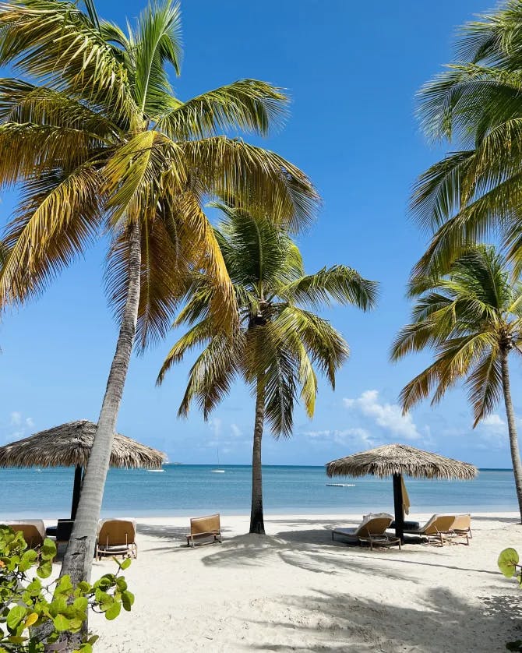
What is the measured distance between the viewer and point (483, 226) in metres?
7.43

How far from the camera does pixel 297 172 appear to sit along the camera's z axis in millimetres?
6621

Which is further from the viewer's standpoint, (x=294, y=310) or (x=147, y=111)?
(x=294, y=310)

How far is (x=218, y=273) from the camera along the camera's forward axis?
6.39 metres

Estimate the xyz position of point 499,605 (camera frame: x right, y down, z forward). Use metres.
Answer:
(2.73, 3.20, 6.23)

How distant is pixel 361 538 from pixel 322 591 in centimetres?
422

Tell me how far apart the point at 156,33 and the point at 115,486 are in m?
48.6

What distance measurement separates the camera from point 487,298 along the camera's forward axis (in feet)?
40.5

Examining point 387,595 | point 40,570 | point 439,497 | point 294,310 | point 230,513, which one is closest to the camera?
point 40,570

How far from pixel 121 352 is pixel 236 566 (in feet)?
13.7

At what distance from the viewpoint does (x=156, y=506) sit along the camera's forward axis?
31172mm

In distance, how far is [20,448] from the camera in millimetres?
9789

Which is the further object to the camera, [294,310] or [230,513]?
[230,513]

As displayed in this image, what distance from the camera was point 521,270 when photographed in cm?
799

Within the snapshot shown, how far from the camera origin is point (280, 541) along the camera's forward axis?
403 inches

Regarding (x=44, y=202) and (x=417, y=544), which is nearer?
(x=44, y=202)

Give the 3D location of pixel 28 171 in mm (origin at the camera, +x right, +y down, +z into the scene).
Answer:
(-2596, -1735, 6074)

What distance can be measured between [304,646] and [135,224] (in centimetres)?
456

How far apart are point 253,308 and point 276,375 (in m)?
1.57

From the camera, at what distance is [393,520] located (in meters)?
12.3

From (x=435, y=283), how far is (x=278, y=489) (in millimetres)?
39527

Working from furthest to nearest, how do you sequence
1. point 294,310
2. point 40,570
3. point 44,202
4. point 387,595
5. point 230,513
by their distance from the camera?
point 230,513, point 294,310, point 387,595, point 44,202, point 40,570

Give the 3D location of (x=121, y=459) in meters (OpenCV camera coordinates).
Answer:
(-2.58, 2.47, 10.10)
